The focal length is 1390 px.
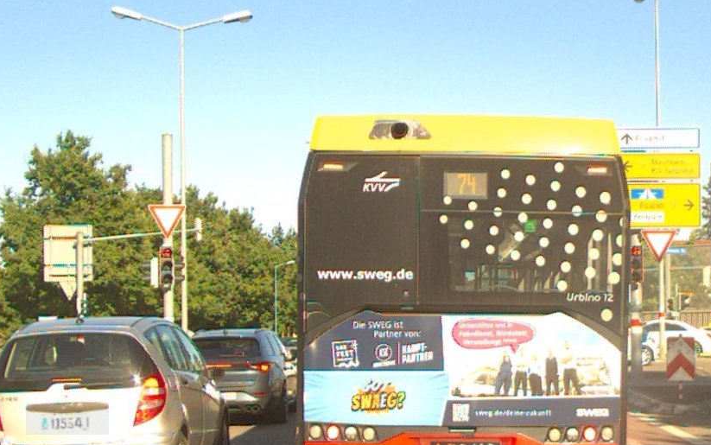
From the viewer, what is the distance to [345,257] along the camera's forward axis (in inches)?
418

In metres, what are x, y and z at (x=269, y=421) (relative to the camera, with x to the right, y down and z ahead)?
(-1.36, 3.01, 22.22)

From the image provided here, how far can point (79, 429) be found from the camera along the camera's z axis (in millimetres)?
11888

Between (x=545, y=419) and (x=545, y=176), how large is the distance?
1747 millimetres

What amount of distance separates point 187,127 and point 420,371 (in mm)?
21917

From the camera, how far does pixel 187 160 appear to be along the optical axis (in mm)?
31746

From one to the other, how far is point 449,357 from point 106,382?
313 centimetres

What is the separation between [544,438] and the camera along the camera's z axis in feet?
34.2

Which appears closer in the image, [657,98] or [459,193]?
[459,193]

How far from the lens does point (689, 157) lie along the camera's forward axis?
31.9 meters

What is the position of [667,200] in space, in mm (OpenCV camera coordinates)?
(7208, -509, 31901)

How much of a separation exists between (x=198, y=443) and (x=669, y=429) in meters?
9.16

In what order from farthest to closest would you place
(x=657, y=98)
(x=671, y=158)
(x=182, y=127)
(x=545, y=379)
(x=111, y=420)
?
(x=657, y=98) > (x=182, y=127) > (x=671, y=158) > (x=111, y=420) > (x=545, y=379)

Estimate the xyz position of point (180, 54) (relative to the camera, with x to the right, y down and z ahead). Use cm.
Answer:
(-424, -390, 3501)

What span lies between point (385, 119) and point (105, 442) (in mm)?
3595

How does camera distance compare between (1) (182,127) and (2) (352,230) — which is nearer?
(2) (352,230)

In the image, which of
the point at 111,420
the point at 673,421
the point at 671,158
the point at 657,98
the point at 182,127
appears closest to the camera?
the point at 111,420

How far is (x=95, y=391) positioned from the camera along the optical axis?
39.0 feet

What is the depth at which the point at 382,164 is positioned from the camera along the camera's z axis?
1060cm

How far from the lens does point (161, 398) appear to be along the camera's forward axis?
11.9 m

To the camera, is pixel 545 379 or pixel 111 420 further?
pixel 111 420

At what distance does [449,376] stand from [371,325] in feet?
2.28

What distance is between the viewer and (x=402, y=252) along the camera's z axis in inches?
414
